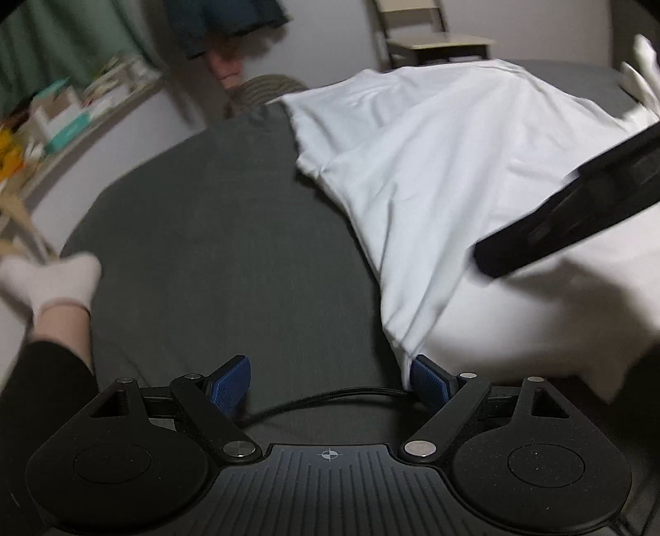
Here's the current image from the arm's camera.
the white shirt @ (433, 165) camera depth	24.8 cm
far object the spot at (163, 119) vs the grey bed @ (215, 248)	the spot at (163, 119)
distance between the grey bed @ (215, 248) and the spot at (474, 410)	25.4 cm
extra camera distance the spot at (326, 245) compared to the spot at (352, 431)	8.6 cm
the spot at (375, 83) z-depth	42.6 cm
